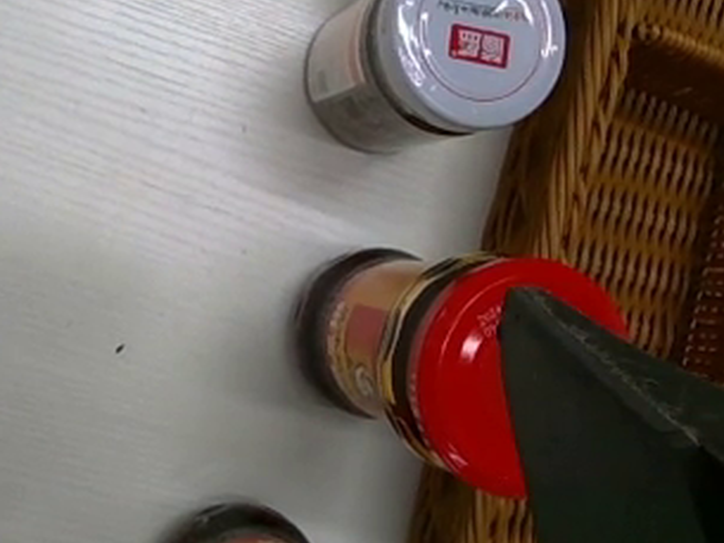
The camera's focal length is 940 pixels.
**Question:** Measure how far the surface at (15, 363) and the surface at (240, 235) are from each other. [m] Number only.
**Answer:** 0.098

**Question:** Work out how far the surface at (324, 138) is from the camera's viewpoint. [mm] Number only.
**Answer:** 377

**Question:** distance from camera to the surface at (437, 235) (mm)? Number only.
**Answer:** 396

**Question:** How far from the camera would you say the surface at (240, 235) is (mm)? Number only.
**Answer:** 367

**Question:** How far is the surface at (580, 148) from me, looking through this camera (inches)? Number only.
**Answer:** 13.7

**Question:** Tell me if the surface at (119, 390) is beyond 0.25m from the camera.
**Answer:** Yes.

